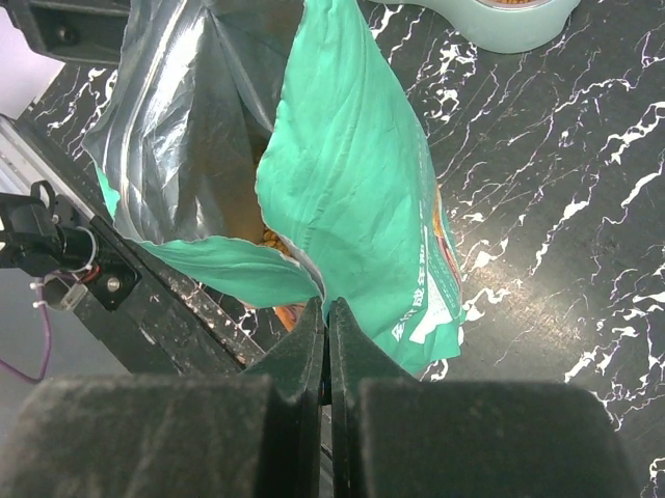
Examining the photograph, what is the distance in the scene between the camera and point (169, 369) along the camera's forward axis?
538mm

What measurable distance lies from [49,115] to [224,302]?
43.4cm

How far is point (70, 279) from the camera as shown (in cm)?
58.8

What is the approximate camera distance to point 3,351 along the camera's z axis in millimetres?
609

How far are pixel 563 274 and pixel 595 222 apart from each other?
65 mm

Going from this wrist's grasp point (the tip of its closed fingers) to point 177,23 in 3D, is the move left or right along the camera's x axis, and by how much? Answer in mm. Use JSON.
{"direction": "left", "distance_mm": 57}

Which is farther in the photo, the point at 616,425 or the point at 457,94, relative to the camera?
the point at 457,94

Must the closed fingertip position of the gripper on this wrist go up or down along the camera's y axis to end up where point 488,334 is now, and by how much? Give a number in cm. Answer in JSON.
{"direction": "down", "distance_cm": 7.0}

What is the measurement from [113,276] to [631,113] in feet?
2.201

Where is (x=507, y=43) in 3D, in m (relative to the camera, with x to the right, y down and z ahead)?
(0.199, -0.240, 0.461)

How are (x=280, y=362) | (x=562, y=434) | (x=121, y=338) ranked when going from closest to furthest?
(x=562, y=434) → (x=280, y=362) → (x=121, y=338)

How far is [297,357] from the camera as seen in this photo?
90mm

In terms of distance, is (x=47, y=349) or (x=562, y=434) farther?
(x=47, y=349)

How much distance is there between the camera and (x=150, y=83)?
0.148 m

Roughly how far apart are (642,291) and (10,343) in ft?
2.733

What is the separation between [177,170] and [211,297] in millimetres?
414

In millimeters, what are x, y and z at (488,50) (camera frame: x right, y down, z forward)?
(185, -241, 478)

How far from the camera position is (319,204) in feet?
0.444

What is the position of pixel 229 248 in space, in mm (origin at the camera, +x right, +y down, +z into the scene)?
(-36, -2, 140)

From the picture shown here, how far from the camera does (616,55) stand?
444mm

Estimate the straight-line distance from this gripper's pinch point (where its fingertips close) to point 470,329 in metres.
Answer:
0.344

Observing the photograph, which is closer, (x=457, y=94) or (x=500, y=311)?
(x=500, y=311)

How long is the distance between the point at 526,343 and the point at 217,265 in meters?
0.392

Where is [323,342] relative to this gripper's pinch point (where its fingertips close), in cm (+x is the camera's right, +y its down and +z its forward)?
(-0.1, 0.3, -4.6)

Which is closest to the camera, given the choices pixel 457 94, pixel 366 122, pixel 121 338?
pixel 366 122

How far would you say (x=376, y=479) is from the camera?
30 millimetres

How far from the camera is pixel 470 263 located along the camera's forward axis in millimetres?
459
